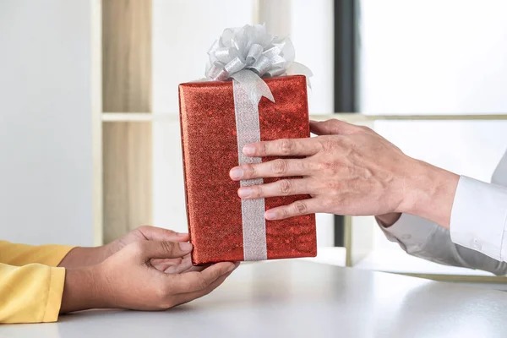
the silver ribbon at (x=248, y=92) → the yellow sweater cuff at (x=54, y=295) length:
0.305 m
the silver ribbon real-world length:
0.263 m
